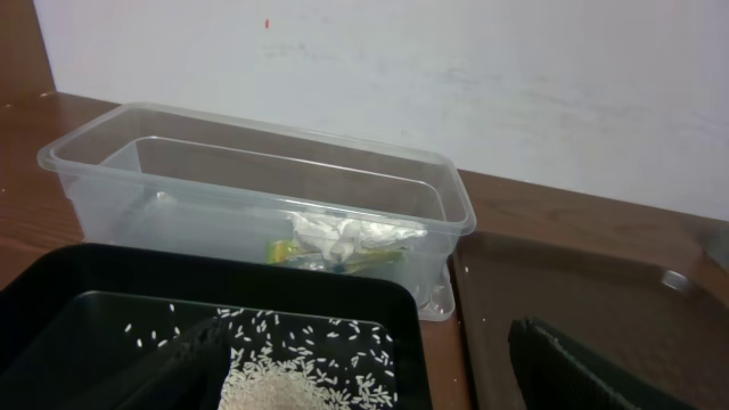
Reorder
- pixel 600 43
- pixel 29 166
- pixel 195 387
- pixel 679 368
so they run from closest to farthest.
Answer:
pixel 195 387, pixel 679 368, pixel 29 166, pixel 600 43

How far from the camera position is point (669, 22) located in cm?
48.3

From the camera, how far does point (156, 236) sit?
0.950ft

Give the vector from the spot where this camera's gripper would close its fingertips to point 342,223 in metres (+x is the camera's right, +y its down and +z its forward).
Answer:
(-0.017, -0.020, 0.178)

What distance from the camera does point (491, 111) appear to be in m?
0.56

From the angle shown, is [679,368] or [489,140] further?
[489,140]

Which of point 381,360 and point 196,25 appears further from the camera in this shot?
point 196,25

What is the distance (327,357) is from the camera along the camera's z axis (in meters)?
0.27

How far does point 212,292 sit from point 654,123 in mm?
638

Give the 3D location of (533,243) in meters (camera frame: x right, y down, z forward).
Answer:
(0.196, 0.044, 0.435)

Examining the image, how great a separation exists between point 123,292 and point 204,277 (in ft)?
0.22

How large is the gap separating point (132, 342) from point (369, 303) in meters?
0.17

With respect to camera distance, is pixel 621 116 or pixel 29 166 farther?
pixel 621 116

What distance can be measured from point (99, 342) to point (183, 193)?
4.66 inches

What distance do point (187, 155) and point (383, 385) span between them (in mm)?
291

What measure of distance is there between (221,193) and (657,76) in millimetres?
599

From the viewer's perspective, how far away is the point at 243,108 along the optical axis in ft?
1.96

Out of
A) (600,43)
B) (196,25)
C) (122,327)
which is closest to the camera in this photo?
(122,327)

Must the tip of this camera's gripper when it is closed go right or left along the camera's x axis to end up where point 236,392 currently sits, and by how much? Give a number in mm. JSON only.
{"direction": "left", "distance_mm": 84}

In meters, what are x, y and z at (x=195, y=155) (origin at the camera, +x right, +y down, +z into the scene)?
(-0.177, -0.052, 0.381)

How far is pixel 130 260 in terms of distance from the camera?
280mm

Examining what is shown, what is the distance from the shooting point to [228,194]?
258 mm

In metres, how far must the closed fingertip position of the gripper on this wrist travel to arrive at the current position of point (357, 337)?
0.21

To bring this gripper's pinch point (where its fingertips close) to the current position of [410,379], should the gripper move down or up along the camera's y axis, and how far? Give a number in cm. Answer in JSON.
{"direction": "down", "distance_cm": 8.8}

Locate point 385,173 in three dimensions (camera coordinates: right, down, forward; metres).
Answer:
(0.019, -0.034, 0.389)

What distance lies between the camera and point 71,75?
1.956ft

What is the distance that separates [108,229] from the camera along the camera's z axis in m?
0.28
